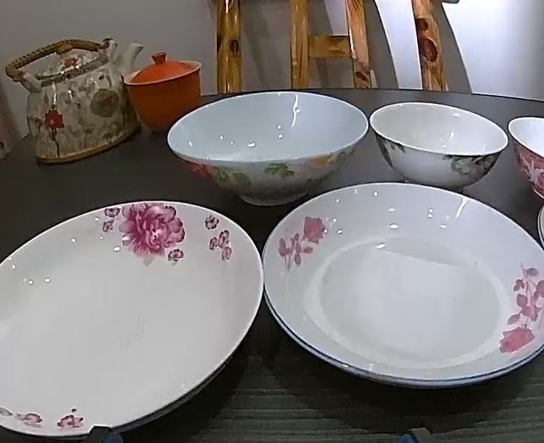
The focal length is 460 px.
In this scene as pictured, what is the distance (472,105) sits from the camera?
0.539 meters

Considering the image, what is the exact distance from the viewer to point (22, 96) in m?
0.849

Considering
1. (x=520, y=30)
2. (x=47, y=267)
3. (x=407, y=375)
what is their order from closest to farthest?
(x=407, y=375) < (x=47, y=267) < (x=520, y=30)

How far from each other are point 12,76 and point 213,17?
0.393 m

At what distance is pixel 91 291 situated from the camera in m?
0.272

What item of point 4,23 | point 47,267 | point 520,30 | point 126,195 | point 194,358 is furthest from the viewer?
point 4,23

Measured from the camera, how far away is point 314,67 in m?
0.736

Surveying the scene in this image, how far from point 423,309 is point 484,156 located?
130mm

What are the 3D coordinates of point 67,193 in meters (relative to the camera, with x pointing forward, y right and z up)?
(0.404, -0.194, 0.032)

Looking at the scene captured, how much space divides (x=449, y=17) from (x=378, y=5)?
12.3 centimetres

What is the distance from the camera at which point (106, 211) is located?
0.981 feet

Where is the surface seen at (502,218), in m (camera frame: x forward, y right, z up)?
(0.265, 0.146, 0.007)

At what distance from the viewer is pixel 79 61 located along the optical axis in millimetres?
451

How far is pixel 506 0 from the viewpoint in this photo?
647mm

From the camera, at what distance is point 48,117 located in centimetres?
44.5

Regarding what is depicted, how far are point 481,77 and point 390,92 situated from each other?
28.1 centimetres

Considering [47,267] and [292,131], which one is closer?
[47,267]

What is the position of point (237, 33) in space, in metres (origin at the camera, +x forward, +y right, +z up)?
(0.679, -0.052, 0.300)

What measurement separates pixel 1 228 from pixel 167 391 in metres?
0.270

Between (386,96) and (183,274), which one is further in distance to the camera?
(386,96)

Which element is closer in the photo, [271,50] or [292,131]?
[292,131]

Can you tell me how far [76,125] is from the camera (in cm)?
45.2

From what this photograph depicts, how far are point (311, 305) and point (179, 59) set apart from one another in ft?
2.198
